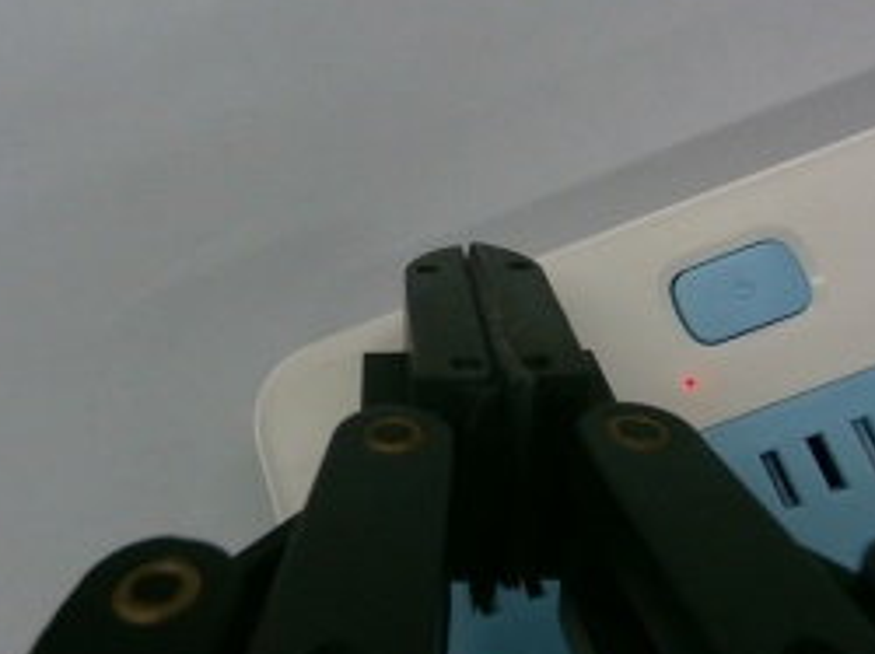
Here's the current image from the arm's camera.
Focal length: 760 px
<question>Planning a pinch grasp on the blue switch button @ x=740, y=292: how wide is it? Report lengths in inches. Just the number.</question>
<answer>0.5</answer>
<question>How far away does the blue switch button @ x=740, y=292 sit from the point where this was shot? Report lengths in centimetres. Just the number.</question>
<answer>10.7</answer>
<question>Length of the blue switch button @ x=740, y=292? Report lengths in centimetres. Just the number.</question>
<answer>1.8</answer>
